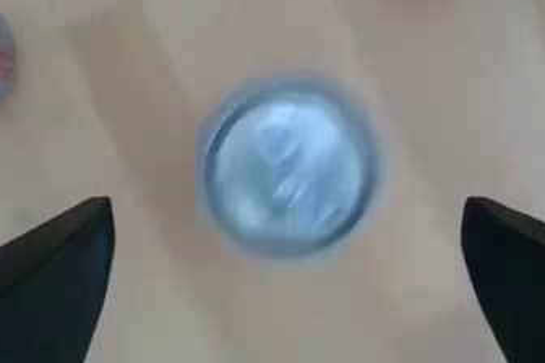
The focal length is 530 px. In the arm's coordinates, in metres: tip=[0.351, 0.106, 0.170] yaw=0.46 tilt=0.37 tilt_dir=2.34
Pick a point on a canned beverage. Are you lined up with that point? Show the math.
Canned beverage: at (287, 162)
Spot straight below the gripper: (305, 169)
Offset right in the image ≈ -0.009 m
Offset up in the image ≈ 0.003 m
Image right, in the arm's axes = (cos(yaw), sin(yaw)) = (cos(0.46), sin(0.46)) = (0.896, 0.444)
Image up, in the arm's axes = (-sin(yaw), cos(yaw)) = (-0.444, 0.896)
Move = offset right · image right + offset up · image up = -0.009 · (0.896, 0.444) + 0.003 · (-0.444, 0.896) = (-0.009, -0.001) m
Goal = tip + move = (0.351, 0.106) + (-0.009, -0.001) = (0.342, 0.105) m
Length of the move = √((-0.009)² + (-0.001)²) = 0.009 m
Lined up (within 0.02 m)? 0.009 < 0.02, so yes
